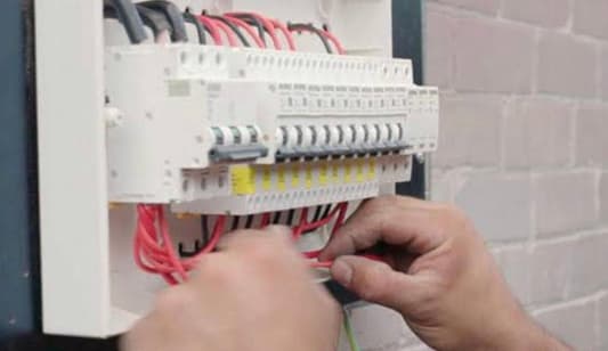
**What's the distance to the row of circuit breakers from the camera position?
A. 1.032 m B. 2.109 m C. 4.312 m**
A. 1.032 m

